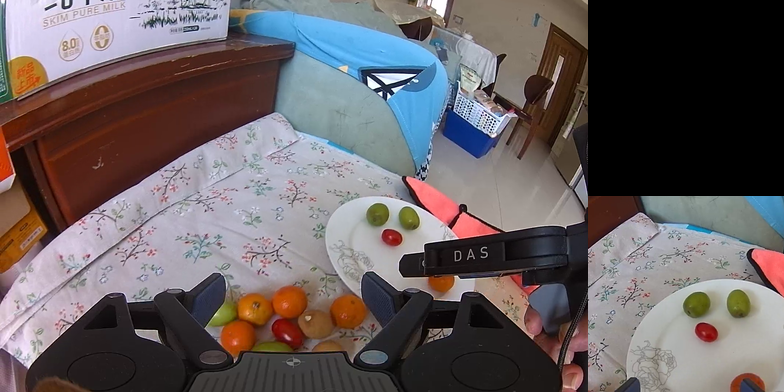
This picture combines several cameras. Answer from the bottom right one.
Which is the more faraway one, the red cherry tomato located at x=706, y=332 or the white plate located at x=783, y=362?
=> the red cherry tomato
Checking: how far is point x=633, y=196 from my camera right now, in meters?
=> 0.469 m
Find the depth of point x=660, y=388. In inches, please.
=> 8.6 in
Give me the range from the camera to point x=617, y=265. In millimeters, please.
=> 417 mm
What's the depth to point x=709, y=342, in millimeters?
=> 251 mm
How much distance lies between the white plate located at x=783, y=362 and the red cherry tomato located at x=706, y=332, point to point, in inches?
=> 3.5 in
